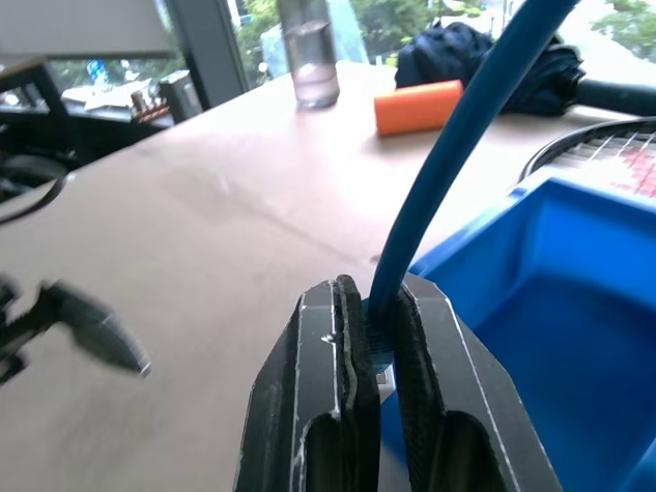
Q1. between pixel (539, 212) and pixel (382, 315) which is further from camera
a) pixel (539, 212) b) pixel (382, 315)
A1. a) pixel (539, 212)

Q2. Pixel (632, 145) is how far from the camera?
a) 8.4 cm b) 40.3 cm c) 18.4 cm d) 88.3 cm
A2. b) 40.3 cm

Q3. Pixel (92, 327) to pixel (382, 315), how far?
a) 16.7 cm b) 11.9 cm
A3. a) 16.7 cm

Q4. Give me the range from the camera to pixel (92, 327).
a) 39.7 cm b) 167.7 cm c) 81.6 cm d) 19.3 cm
A4. d) 19.3 cm

Q5. Please report the distance between the lens and pixel (384, 185).
a) 61.1 cm b) 43.5 cm
A5. b) 43.5 cm

Q6. Of pixel (454, 255) and pixel (346, 114), which sits deeper in the scene?
a) pixel (346, 114) b) pixel (454, 255)
A6. a) pixel (346, 114)

